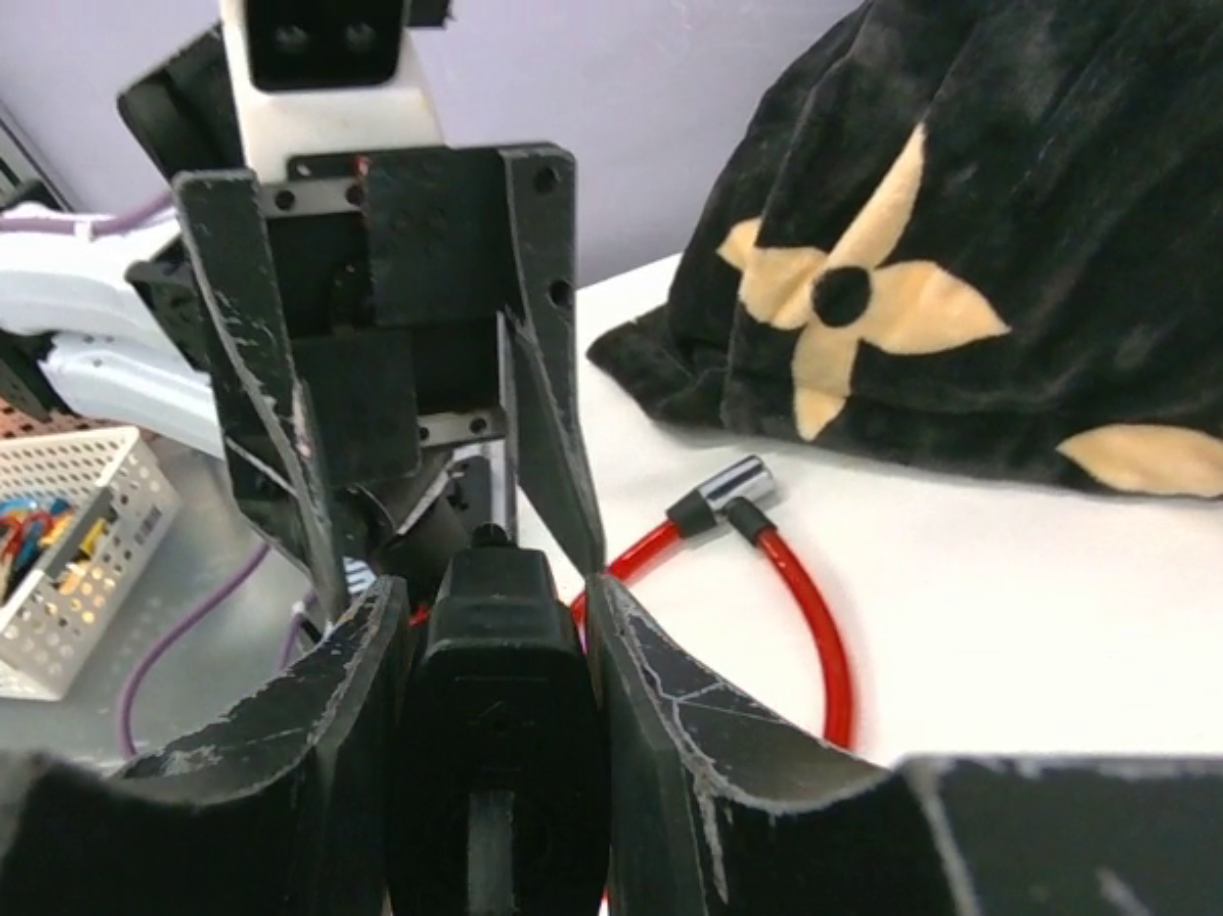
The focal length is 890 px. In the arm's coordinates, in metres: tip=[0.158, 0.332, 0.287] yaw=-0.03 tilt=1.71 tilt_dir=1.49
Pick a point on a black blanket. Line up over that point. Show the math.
Black blanket: pixel (1029, 281)
Where the gripper would land: (501, 593)
Error right in the image ≈ 0.183 m
Error up in the image ≈ 0.247 m
Image right, in the arm's axes = (cos(yaw), sin(yaw)) = (cos(-0.03), sin(-0.03)) = (1.000, -0.030)
Image up, in the arm's axes = (-sin(yaw), cos(yaw)) = (0.030, 1.000)
Move = error right * image right + error up * image up = 0.183 * (1.000, -0.030) + 0.247 * (0.030, 1.000) = (0.190, 0.242) m
Target = tip + move = (0.158, 0.332) + (0.190, 0.242) = (0.348, 0.574) m
Length of the move = sqrt(0.190^2 + 0.242^2) = 0.308 m
Lined up before moving (within 0.02 m)? 0.308 >= 0.02, so no
